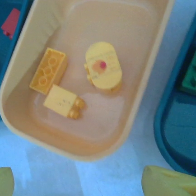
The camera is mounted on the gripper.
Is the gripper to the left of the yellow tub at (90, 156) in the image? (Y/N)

Y

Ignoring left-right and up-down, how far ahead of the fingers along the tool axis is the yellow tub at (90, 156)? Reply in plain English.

Along the tool axis, the yellow tub at (90, 156) sits beyond the tool tip by 7.1 centimeters.

